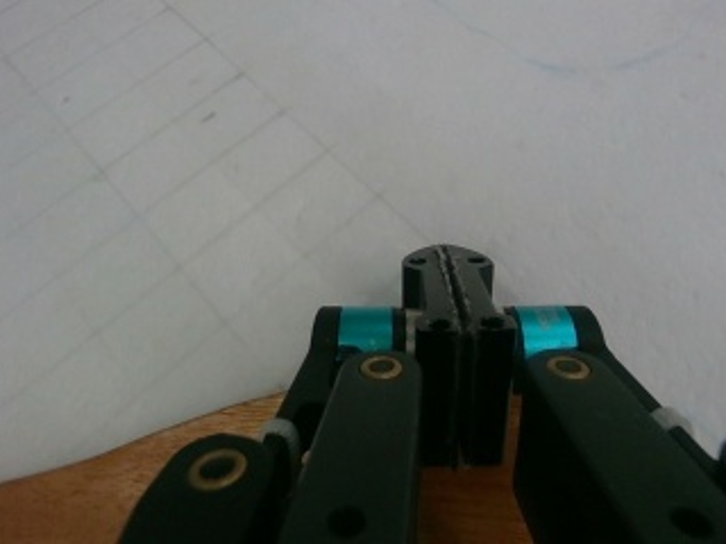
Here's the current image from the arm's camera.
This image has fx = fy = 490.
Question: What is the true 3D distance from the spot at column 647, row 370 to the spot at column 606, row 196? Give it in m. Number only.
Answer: 0.044

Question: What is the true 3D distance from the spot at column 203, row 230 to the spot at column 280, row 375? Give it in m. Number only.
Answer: 0.043

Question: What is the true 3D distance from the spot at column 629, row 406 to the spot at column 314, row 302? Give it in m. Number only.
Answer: 0.073

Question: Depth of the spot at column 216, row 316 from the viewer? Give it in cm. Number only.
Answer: 11.7

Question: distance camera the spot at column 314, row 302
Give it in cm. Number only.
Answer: 11.6

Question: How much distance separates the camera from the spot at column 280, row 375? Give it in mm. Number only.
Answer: 110

